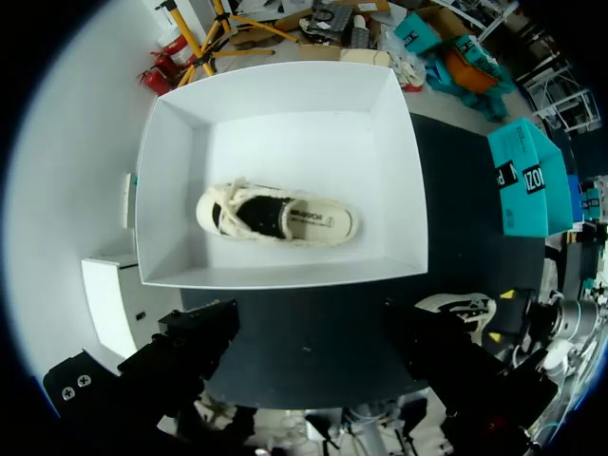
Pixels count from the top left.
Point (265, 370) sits 13.6 inches from the camera.
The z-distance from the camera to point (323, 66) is 8.1 inches.
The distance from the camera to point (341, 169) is 13.5 inches.
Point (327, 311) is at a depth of 13.6 inches.
